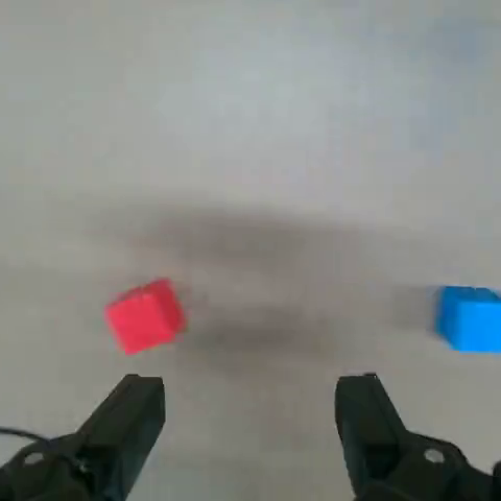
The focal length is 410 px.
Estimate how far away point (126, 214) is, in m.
0.27
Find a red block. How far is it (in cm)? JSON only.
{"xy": [146, 315], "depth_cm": 25.5}
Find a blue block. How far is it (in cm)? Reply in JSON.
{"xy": [474, 319], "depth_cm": 25.9}
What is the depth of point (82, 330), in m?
0.29
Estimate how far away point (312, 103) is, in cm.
25.8
